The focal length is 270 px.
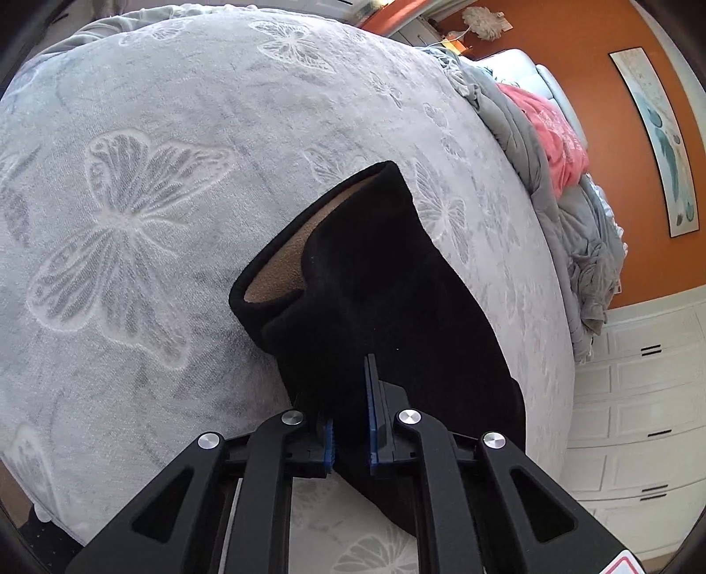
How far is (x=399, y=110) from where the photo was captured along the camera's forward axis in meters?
0.295

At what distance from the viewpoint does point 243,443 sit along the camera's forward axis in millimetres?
71

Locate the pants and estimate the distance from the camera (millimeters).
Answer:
(388, 300), 167 millimeters

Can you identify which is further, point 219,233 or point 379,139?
point 379,139

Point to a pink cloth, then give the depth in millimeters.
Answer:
[556, 133], 799 millimeters

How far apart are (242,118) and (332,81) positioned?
0.440 ft

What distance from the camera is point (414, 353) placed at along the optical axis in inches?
7.27

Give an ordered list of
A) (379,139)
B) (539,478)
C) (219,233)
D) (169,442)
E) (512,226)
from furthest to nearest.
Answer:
(512,226), (379,139), (219,233), (169,442), (539,478)

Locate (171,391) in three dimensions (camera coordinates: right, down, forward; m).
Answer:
(-0.086, 0.045, 0.102)

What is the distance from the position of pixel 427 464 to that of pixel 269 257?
104 mm

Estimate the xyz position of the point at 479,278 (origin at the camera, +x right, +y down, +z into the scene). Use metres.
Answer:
(0.163, -0.024, 0.333)

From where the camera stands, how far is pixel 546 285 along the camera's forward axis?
729 millimetres

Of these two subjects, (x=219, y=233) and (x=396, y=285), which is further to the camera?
(x=396, y=285)

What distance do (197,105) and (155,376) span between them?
6.60 inches

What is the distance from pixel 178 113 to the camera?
0.118 m

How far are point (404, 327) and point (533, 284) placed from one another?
1.917 feet

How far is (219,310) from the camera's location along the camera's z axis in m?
0.127

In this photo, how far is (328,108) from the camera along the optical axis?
205 millimetres

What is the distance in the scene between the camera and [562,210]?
102.6 centimetres
